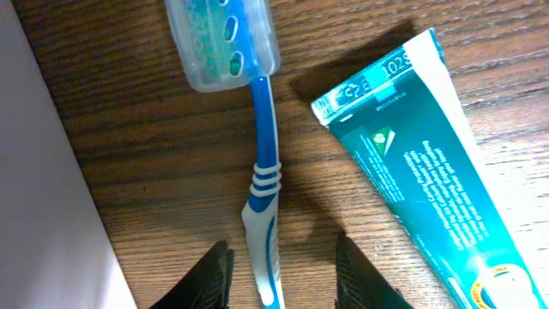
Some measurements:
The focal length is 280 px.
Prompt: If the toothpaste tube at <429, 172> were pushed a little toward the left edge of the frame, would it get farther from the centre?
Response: no

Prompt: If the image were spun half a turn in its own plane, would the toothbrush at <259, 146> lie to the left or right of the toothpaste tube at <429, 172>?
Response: right

